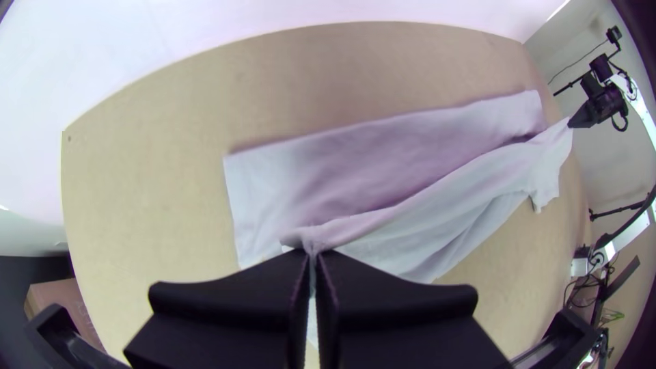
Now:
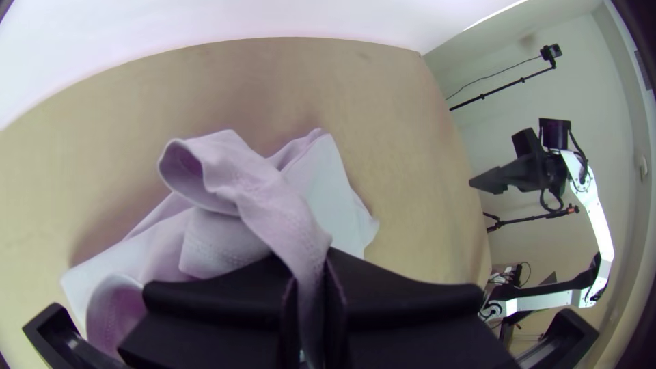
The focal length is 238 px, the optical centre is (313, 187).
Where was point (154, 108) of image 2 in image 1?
[392, 53]
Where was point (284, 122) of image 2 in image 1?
[467, 78]
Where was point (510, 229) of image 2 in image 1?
[605, 224]
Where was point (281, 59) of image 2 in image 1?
[451, 39]
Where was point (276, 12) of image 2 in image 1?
[441, 6]
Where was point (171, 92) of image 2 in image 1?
[399, 46]
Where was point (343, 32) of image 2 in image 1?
[474, 24]
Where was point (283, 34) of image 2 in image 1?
[443, 23]
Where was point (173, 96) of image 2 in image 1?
[401, 49]
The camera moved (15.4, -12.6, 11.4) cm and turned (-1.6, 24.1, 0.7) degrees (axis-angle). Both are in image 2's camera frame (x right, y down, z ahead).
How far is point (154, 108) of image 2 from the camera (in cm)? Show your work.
In image 1: (392, 53)
Lens distortion: too large to triangulate
Estimated depth ≈ 20.2 cm
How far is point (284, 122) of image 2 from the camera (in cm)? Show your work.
In image 1: (467, 78)
Lens distortion: too large to triangulate
Estimated depth ≈ 28.5 cm
